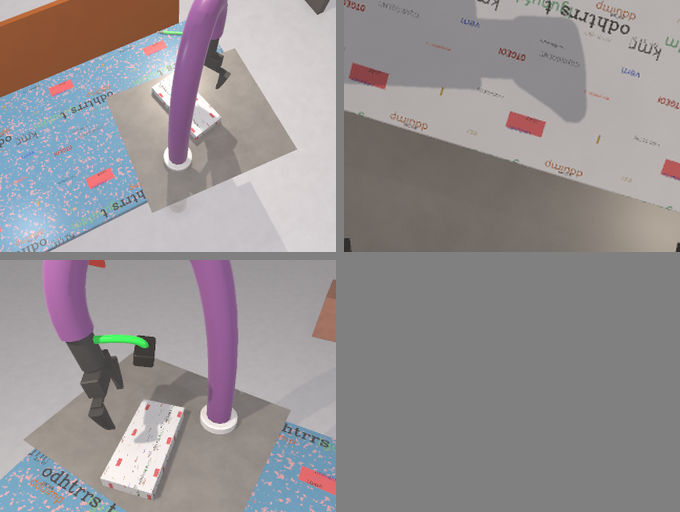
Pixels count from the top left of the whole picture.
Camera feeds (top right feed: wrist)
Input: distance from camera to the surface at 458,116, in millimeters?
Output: 219 mm
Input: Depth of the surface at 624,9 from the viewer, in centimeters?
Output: 20.5 cm
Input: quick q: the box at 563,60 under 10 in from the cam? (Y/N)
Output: Y
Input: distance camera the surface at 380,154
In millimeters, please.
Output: 256 mm
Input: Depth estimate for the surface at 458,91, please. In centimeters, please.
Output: 21.7 cm
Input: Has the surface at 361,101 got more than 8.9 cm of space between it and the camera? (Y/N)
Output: Y
